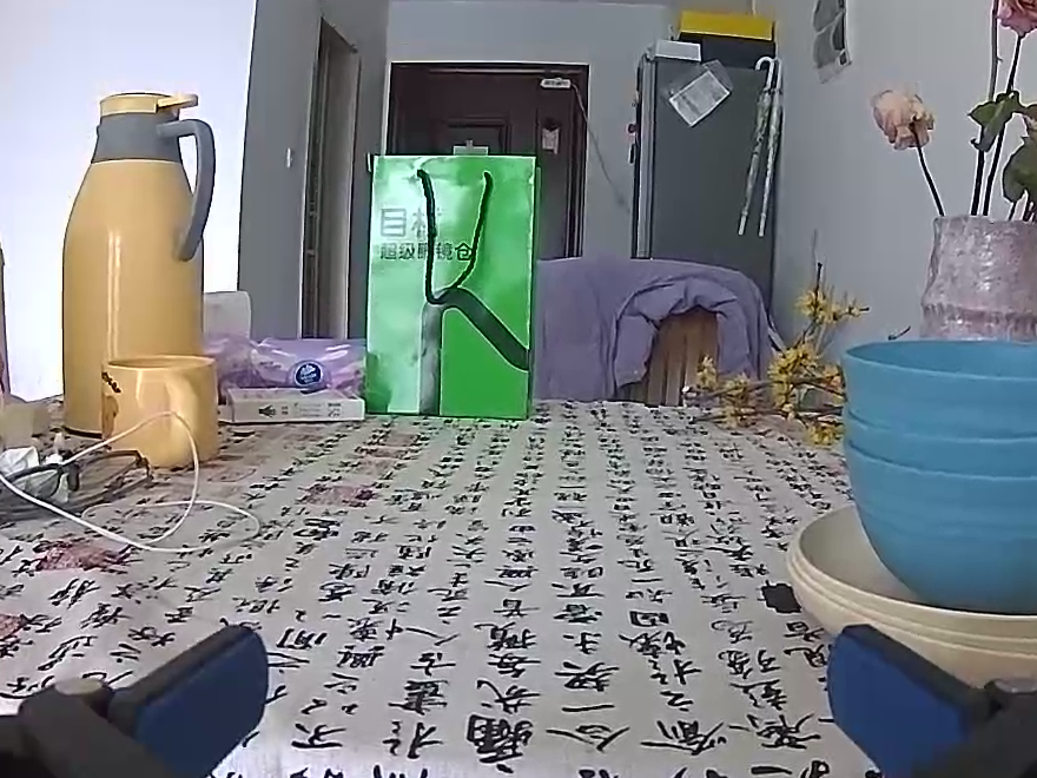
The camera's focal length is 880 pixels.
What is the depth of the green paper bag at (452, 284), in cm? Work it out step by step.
Actual size ≈ 17.1 cm
Endpoints: (369, 281), (531, 287)
Size in pixels = √((531 − 369)² + (287 − 281)²) = 162 px
Distance = focal length × actual size / size in pixels = 880 × 17.1 / 162 = 92.9 cm
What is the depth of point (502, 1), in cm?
495.3
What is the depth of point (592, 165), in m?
5.119
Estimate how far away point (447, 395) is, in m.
0.918
